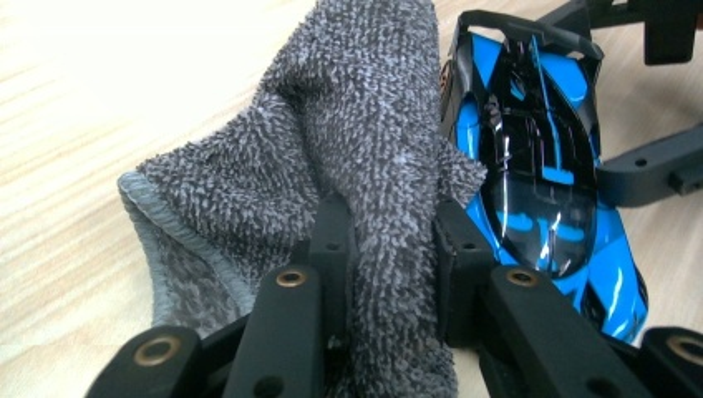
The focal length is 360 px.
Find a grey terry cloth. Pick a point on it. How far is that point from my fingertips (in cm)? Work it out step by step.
Where the fingertips would meet: pixel (382, 223), depth ≈ 11.4 cm
Grey terry cloth: pixel (332, 131), depth ≈ 9.5 cm
Forward = object depth − fingertip depth = 9.5 − 11.4 = -1.9 cm
Right of the fingertips ≈ -1.5 cm
Down from the fingertips ≈ -2.5 cm
Total distance = √(forward² + right² + down²) = √((-1.9)² + (-1.5)² + (-2.5)²) = 3.5 cm
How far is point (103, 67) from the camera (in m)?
0.157
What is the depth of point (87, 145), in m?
0.139
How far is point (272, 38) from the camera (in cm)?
18.1
